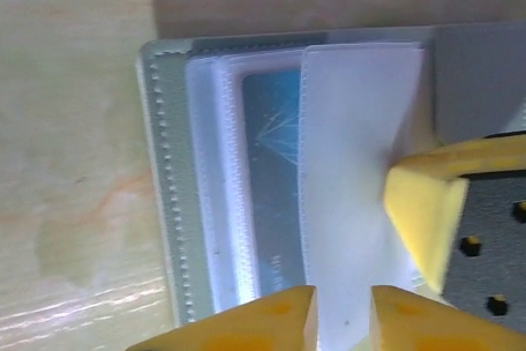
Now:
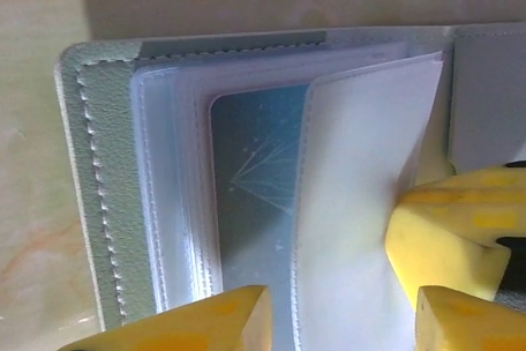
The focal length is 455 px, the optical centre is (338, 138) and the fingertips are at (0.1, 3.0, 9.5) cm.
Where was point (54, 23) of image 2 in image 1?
[136, 29]
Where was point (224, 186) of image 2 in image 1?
[251, 142]
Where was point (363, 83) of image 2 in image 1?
[350, 57]
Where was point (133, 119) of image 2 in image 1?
[187, 93]
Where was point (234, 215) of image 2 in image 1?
[259, 164]
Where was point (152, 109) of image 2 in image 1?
[200, 85]
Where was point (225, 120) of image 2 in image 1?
[251, 93]
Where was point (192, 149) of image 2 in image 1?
[228, 114]
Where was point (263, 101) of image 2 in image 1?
[279, 79]
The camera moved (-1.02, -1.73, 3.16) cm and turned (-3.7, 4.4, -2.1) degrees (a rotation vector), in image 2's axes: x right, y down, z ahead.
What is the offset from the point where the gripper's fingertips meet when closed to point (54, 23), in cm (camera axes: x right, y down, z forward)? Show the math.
Match in image 1: (136, 29)
Lens distortion: small
Without the rotation = (136, 29) rotated by (3.7, -4.4, 2.1) degrees = (93, -16)
Disparity in x = 93 - 54 = 39 px
Pixels from centre = 93 - 338 = -245 px
Depth = (focal length · move right - pixels from centre · move ahead) / disparity = (455 · (-1.02) - (-245) · 3.16) / 39 = (-464.1 - (-774.2)) / 39 = 310.1 / 39 = 8.0 cm
Right of the camera = (x - centre x) · depth / focal length = (54 - 338) · 8.0 / 455 = -5.0 cm
Down from the camera = (y - centre y) · depth / focal length = (23 - 138) · 8.0 / 455 = -2.0 cm
From the fingertips = (right, down, depth) - fingertips = (-5.0, -2.0, 8.0) - (0.1, 3.0, 9.5) = (-5.1, -5.0, -1.5) cm
Between the fingers? no
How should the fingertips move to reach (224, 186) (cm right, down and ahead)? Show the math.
Match in image 1: (251, 142)
Lens distortion: small
Without the rotation = (251, 142) rotated by (3.7, -4.4, 2.1) degrees = (214, 108)
Disparity in y = 108 - 186 = -78 px
Pixels from centre = 108 - 138 = -30 px
Depth = (focal length · move down - pixels from centre · move ahead) / disparity = (455 · (-1.73) - (-30) · 3.16) / (-78) = (-787.15 - (-94.8)) / (-78) = -692.35 / (-78) = 8.9 cm
Right of the camera = (x - centre x) · depth / focal length = (224 - 338) · 8.9 / 455 = -2.2 cm
Down from the camera = (y - centre y) · depth / focal length = (186 - 138) · 8.9 / 455 = 0.9 cm
From the fingertips = (right, down, depth) - fingertips = (-2.2, 0.9, 8.9) - (0.1, 3.0, 9.5) = (-2.3, -2.1, -0.6) cm
Between the fingers? no
